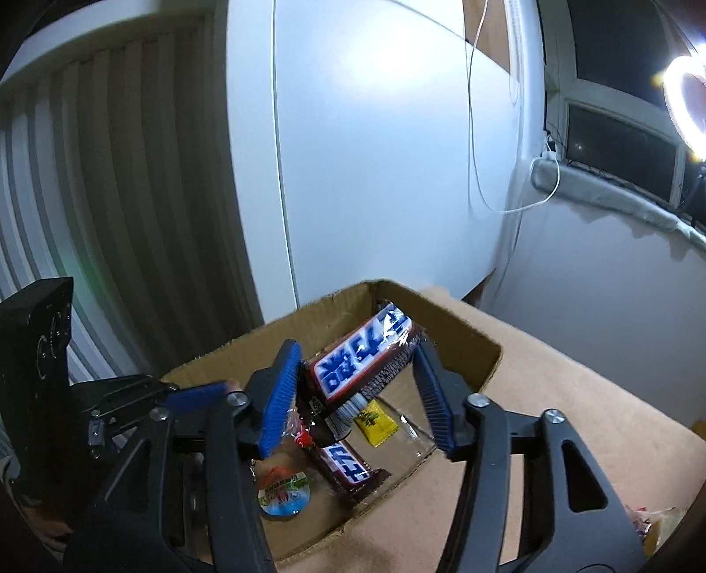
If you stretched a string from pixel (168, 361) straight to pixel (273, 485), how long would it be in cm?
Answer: about 26.6cm
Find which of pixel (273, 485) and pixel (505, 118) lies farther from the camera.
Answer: pixel (505, 118)
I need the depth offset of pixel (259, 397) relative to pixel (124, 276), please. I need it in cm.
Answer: about -15.6cm
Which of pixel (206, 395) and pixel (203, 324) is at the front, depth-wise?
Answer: pixel (206, 395)
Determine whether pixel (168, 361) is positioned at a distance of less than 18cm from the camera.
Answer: no
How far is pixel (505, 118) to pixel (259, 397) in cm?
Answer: about 61.7cm
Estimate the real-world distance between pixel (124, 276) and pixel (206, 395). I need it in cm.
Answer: about 21.3cm
